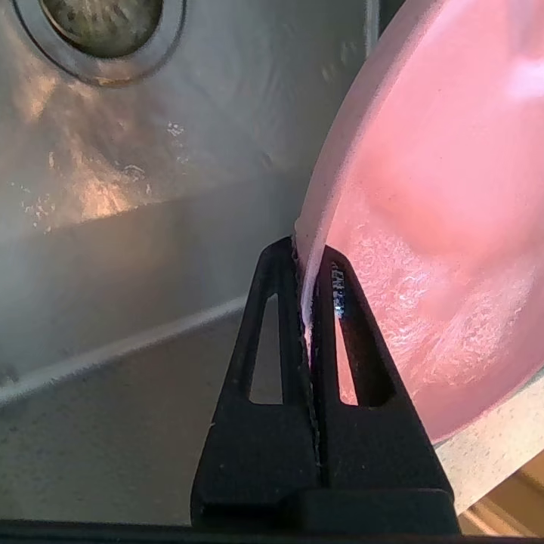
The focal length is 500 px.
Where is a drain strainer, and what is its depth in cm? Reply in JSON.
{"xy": [106, 38], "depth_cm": 34.7}
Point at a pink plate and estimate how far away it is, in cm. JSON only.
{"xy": [499, 172], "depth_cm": 19.0}
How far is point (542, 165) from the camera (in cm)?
19.7
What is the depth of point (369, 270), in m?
0.17
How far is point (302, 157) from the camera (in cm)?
46.7
